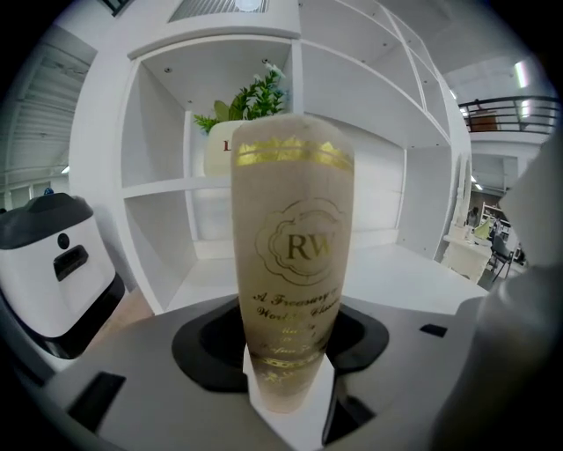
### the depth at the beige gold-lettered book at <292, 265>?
0.050m

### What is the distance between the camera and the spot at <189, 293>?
0.261m

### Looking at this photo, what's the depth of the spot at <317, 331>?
0.059m

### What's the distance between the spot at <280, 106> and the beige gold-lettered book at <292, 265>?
0.228m

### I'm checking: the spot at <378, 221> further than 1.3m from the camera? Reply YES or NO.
NO

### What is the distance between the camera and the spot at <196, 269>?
0.349m

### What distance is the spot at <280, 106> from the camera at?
0.160m

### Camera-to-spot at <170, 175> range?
0.265m

